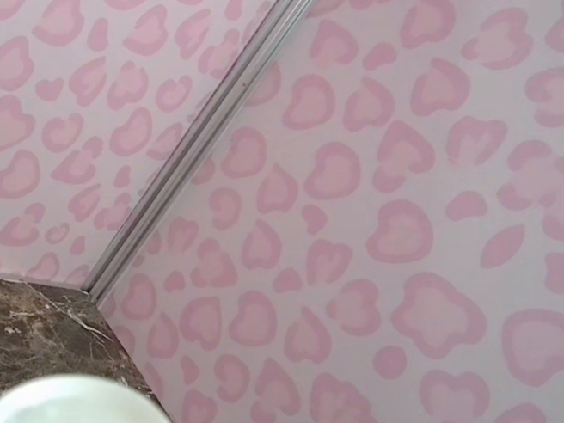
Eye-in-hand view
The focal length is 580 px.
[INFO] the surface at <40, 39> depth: 61.5 cm
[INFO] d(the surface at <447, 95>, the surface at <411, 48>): 7.3 cm
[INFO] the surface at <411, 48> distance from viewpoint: 80.6 cm
